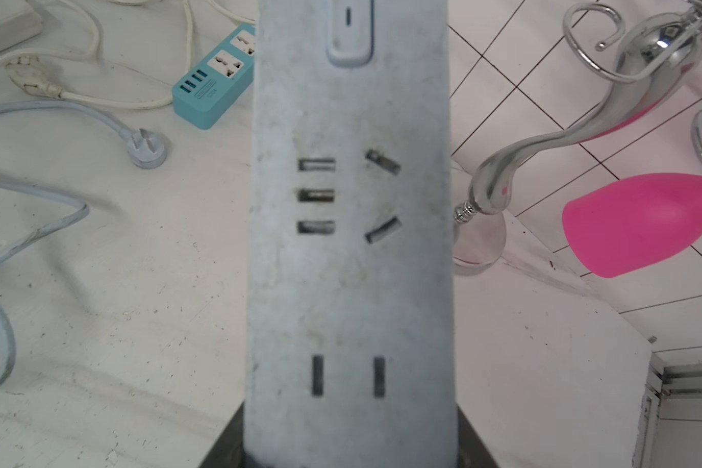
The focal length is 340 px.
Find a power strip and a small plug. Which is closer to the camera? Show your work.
Power strip: pixel (212, 85), depth ≈ 41.6 cm
Small plug: pixel (147, 147), depth ≈ 37.4 cm
Depths: 37.4 < 41.6
Closer to the camera: small plug
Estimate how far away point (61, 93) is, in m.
0.373
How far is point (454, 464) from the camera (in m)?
0.071
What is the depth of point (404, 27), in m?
0.082
